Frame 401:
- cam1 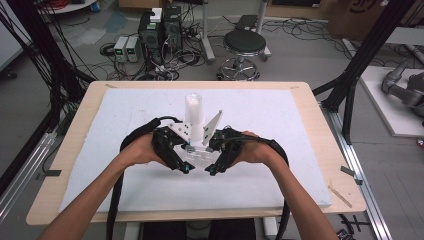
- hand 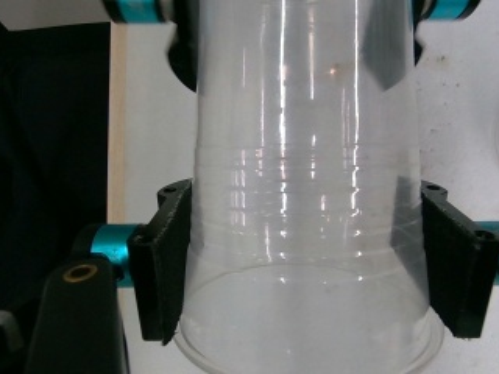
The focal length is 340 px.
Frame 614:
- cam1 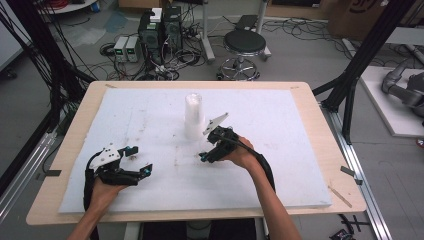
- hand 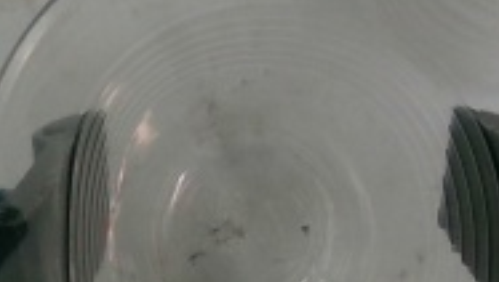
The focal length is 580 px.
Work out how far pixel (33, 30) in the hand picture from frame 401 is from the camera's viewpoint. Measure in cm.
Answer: approximately 46.3 cm
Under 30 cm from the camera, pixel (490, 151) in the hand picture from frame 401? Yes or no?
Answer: yes
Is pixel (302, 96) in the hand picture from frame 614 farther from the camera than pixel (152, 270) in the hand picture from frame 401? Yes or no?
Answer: yes
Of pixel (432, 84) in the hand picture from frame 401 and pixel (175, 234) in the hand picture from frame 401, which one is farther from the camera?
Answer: pixel (432, 84) in the hand picture from frame 401
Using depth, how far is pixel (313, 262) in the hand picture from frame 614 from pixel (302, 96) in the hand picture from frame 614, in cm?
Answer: approximately 4.7 cm
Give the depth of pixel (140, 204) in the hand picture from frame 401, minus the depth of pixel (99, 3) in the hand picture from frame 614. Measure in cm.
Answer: 4.3 cm
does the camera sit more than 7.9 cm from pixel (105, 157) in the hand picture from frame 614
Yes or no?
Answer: yes
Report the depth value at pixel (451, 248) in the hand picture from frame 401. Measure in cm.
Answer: approximately 7.8 cm
